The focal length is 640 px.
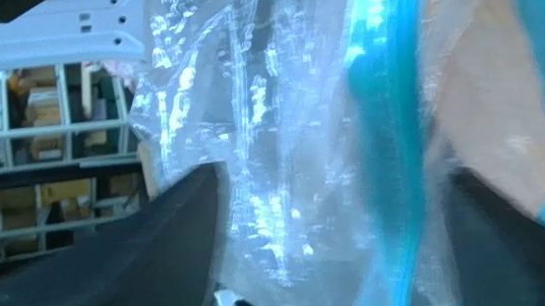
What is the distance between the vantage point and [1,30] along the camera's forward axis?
20.67 inches

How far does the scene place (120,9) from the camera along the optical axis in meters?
0.534

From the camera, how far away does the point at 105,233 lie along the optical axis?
0.105m

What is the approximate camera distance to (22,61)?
0.532 m

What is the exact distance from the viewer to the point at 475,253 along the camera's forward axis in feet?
0.360

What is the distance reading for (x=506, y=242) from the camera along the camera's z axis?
92 mm

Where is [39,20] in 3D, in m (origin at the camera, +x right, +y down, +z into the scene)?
(-0.188, -0.109, 0.527)

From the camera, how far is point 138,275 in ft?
0.292

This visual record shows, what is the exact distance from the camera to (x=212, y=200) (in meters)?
0.133

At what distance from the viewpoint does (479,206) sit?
0.110 meters

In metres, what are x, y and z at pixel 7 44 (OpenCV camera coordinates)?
(-0.211, -0.088, 0.525)
